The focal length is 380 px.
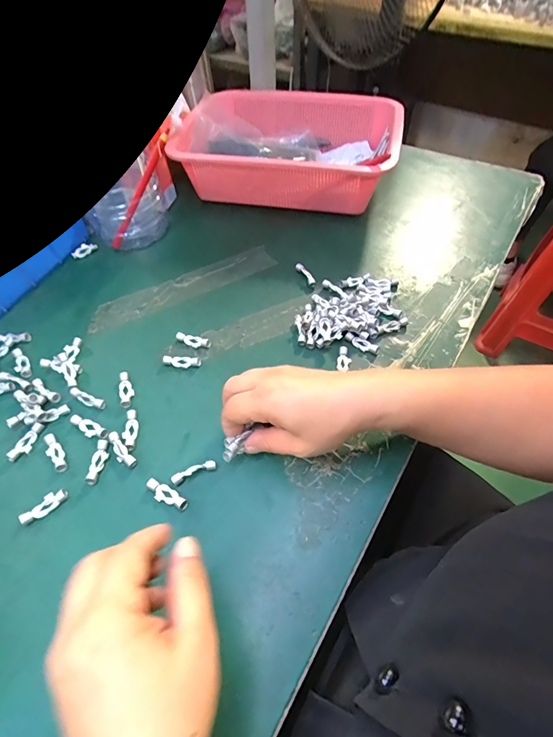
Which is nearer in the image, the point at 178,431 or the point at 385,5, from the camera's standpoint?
the point at 178,431

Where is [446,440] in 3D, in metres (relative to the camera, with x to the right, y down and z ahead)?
(0.131, 0.056, 0.295)

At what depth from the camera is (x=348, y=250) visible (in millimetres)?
494

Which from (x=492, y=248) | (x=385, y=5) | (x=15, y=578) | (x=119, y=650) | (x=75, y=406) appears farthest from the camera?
(x=385, y=5)

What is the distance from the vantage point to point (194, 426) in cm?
34.8

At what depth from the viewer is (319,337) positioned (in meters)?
0.393

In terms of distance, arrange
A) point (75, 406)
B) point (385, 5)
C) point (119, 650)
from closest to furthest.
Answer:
1. point (119, 650)
2. point (75, 406)
3. point (385, 5)

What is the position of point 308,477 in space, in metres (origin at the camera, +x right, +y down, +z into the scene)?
(0.026, 0.090, 0.317)

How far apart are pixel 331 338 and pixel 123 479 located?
232 mm

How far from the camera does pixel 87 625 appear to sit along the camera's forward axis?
0.172 metres

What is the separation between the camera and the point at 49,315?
1.444ft

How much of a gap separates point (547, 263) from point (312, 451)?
1155mm

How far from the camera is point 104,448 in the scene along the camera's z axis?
1.100 ft

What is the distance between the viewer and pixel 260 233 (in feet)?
1.678

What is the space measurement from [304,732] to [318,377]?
23.2 cm

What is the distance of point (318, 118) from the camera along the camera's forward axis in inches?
22.89

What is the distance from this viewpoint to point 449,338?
0.401 m

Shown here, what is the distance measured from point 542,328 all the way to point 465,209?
0.862 metres

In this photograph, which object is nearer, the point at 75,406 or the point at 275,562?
the point at 275,562

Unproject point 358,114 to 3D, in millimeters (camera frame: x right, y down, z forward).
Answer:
(122, -375, 568)

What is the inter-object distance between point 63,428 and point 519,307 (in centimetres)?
125.6

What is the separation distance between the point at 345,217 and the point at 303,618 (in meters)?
0.464

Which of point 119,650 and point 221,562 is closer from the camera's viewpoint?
point 119,650
